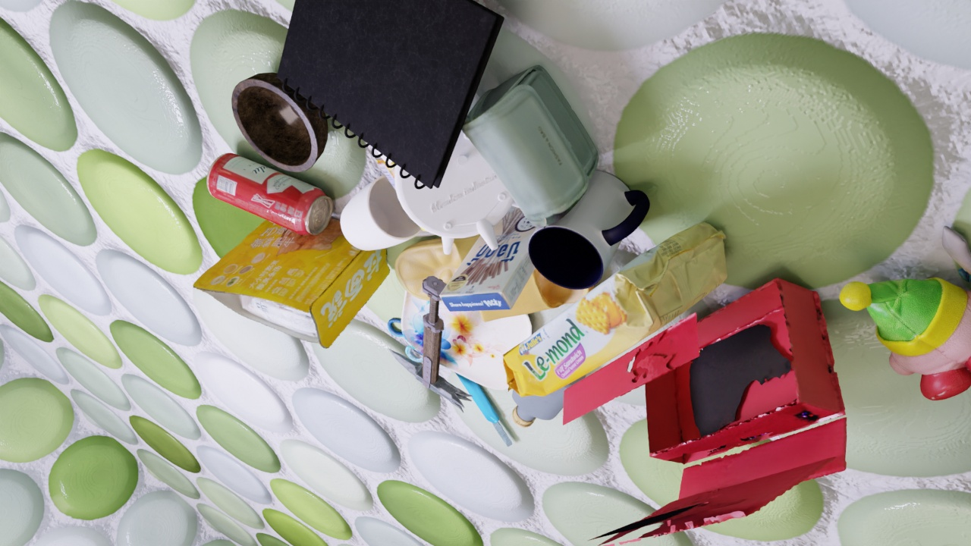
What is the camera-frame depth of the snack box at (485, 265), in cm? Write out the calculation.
Edge pixels: (517, 208), (449, 310)
Real size parallel to the image plane ≈ 13.0 cm
Apparent size = √((517 - 449)² + (310 - 208)²) = 123 px
Focal length ≈ 700 px
Distance from the camera = focal length · real size / apparent size = 700 · 13.0 / 123 = 74.0 cm
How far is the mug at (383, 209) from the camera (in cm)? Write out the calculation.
Edge pixels: (381, 177), (425, 235)
Real size parallel to the image plane ≈ 9.0 cm
Apparent size = √((425 - 381)² + (235 - 177)²) = 73 px
Distance from the camera = focal length · real size / apparent size = 700 · 9.0 / 73 = 86.3 cm
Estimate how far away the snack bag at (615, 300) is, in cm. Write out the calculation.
Edge pixels: (509, 388), (724, 241)
Real size parallel to the image plane ≈ 26.7 cm
Apparent size = √((724 - 509)² + (388 - 241)²) = 260 px
Distance from the camera = focal length · real size / apparent size = 700 · 26.7 / 260 = 71.9 cm
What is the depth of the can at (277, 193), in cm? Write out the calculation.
Edge pixels: (210, 169), (330, 220)
Real size parallel to the image plane ≈ 17.6 cm
Apparent size = √((330 - 210)² + (220 - 169)²) = 130 px
Distance from the camera = focal length · real size / apparent size = 700 · 17.6 / 130 = 94.8 cm
